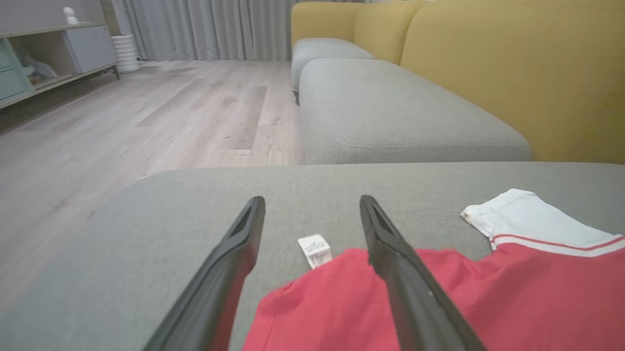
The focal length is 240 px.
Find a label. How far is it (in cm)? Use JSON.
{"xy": [315, 249], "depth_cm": 24.6}
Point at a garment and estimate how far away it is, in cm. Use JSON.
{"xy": [513, 297], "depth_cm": 19.9}
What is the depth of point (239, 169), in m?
0.397
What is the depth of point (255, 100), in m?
1.813
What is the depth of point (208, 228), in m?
0.276
